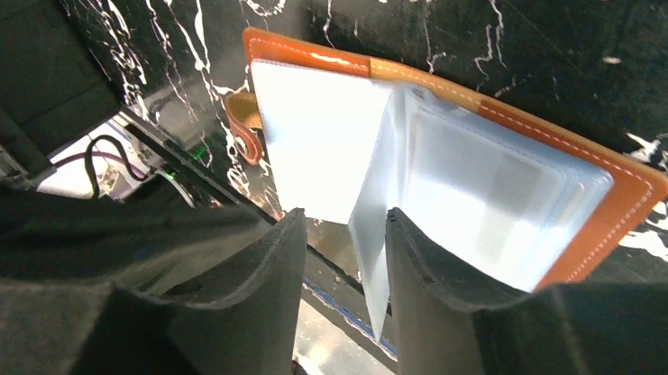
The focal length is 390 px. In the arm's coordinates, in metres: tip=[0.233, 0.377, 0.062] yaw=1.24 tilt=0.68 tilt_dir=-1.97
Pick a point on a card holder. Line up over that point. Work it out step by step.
Card holder: at (498, 181)
Going straight down, the gripper lands at: (381, 175)
Gap right in the picture ≈ 0.043 m
Gap up in the picture ≈ 0.021 m
Picture right, in the arm's axes = (cos(yaw), sin(yaw)) = (cos(1.24), sin(1.24)) = (0.325, 0.946)
Picture up, in the arm's axes = (-sin(yaw), cos(yaw)) = (-0.946, 0.325)
Move = gap right * picture right + gap up * picture up = 0.043 * (0.325, 0.946) + 0.021 * (-0.946, 0.325) = (-0.006, 0.048) m
New position = tip + move = (0.233, 0.377) + (-0.006, 0.048) = (0.227, 0.425) m
Distance to move = sqrt((-0.006)^2 + 0.048^2) = 0.048 m
Lined up before moving (within 0.02 m)? 0.048 >= 0.02, so no
